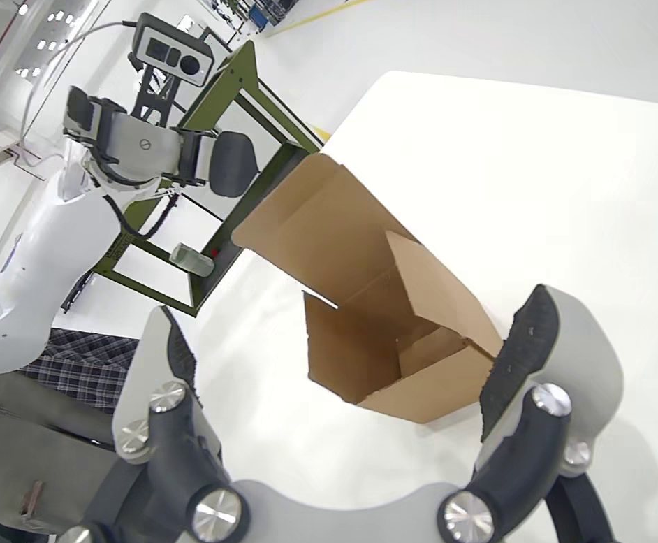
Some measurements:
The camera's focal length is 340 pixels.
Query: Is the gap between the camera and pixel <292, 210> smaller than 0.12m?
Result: no
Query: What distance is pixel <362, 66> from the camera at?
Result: 285.7cm
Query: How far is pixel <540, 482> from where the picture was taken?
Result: 5.8cm
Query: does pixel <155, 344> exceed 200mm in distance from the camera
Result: no
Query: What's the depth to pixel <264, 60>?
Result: 538.3cm
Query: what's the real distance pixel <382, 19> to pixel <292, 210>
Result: 367.8cm
